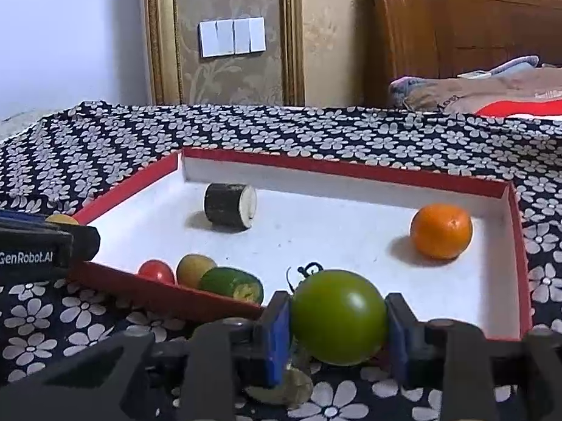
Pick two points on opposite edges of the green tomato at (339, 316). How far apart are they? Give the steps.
Real size ~ 3.0 cm
Edges: (339, 269), (339, 366)
Size in pixels = 366 - 269 = 97 px
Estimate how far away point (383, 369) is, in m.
0.23
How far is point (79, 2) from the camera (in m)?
0.93
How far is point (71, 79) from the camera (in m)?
0.99
